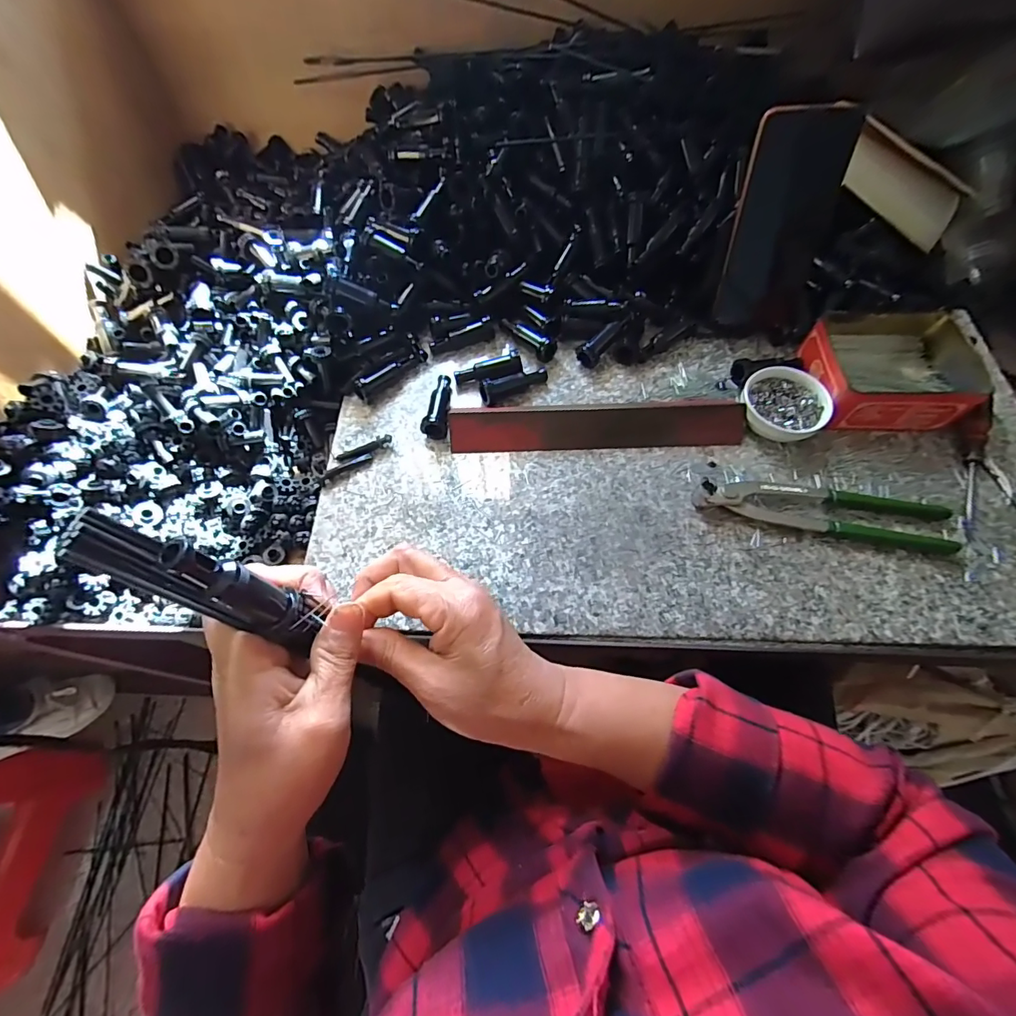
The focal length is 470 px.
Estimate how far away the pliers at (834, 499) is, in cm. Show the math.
Edge pixels: (692, 499), (959, 542)
Physical size across the line of sight ~ 21.9 cm
Apparent size = sqrt((959 - 692)**2 + (542 - 499)**2) = 270 px
Depth = focal length * physical size / apparent size = 470 * 21.9 / 270 = 38.1 cm
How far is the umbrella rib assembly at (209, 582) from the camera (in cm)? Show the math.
Edge pixels: (65, 529), (319, 629)
Physical size across the line of sight ~ 11.4 cm
Apparent size = sqrt((319 - 65)**2 + (629 - 529)**2) = 273 px
Depth = focal length * physical size / apparent size = 470 * 11.4 / 273 = 19.6 cm
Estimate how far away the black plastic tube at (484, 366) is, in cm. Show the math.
Edge pixels: (455, 381), (521, 359)
Physical size across the line of sight ~ 6.6 cm
Apparent size = sqrt((521 - 455)**2 + (381 - 359)**2) = 70 px
Depth = focal length * physical size / apparent size = 470 * 6.6 / 70 = 44.3 cm
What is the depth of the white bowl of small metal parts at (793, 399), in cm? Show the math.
Edge pixels: (741, 401), (833, 402)
Physical size across the line of sight ~ 8.2 cm
Apparent size = sqrt((833 - 741)**2 + (402 - 401)**2) = 92 px
Depth = focal length * physical size / apparent size = 470 * 8.2 / 92 = 41.9 cm
